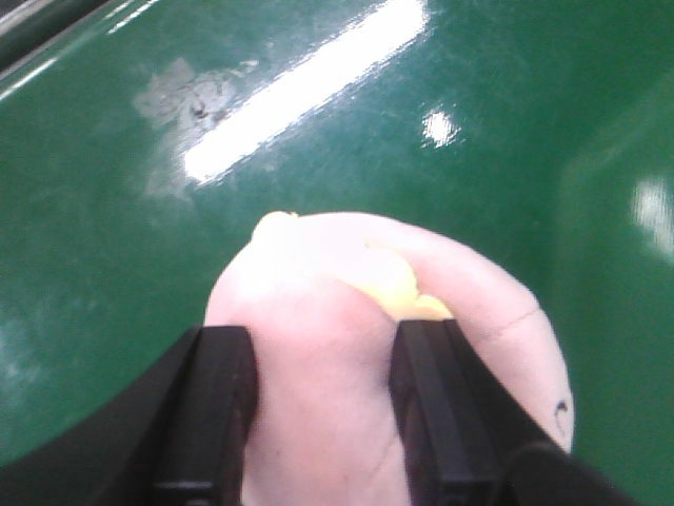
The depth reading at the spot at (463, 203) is 16.7 centimeters.
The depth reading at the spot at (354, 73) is 18.1 centimeters.
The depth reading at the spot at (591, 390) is 15.3 centimeters.
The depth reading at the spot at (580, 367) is 15.4 centimeters.
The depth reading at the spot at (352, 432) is 11.0 centimeters.
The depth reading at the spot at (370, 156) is 17.4 centimeters.
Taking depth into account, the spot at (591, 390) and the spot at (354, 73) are 12.5 centimeters apart.
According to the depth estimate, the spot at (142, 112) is 19.1 centimeters from the camera.
